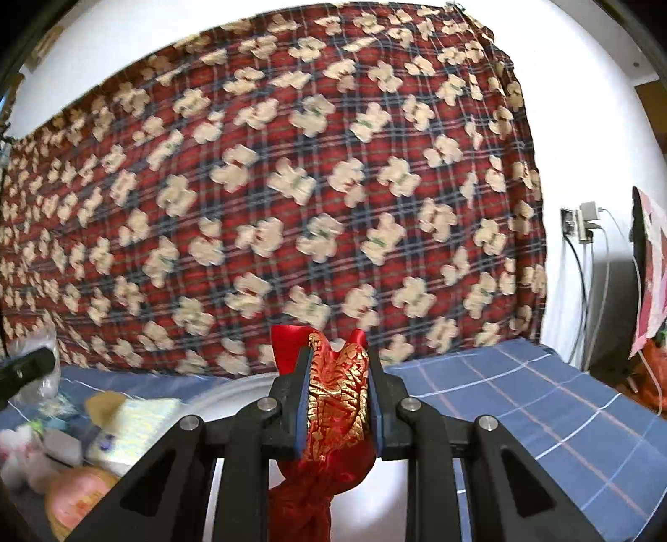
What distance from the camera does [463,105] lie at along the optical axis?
392mm

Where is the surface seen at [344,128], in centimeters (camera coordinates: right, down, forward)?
(1.8, -24.5, 39.6)

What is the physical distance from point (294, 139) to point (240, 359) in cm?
38.8

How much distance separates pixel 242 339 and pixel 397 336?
0.274m

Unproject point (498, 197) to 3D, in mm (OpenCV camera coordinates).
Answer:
(335, -155, 435)

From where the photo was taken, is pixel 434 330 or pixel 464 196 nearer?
pixel 464 196

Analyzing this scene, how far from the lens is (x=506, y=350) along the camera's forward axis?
0.415 metres

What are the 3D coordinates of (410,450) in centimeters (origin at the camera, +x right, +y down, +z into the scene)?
(2.3, 5.4, 6.2)

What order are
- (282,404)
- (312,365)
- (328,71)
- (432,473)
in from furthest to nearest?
(328,71) → (312,365) → (282,404) → (432,473)

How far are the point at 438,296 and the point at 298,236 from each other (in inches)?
10.45

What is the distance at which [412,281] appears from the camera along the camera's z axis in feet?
1.419

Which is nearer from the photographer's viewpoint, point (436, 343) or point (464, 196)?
point (464, 196)

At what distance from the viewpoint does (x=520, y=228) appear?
0.426 m

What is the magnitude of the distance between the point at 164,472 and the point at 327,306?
38.6 centimetres

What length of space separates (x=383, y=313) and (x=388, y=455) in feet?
1.249

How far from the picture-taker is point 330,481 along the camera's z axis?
81 mm

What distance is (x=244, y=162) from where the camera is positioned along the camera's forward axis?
36.8 cm

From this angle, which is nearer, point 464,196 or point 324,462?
point 324,462

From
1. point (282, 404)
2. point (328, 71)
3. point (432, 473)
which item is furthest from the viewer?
point (328, 71)

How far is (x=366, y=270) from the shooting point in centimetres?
42.9

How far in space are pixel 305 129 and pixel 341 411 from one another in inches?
16.07

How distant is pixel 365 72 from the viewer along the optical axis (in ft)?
1.219

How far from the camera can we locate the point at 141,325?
1.247 feet
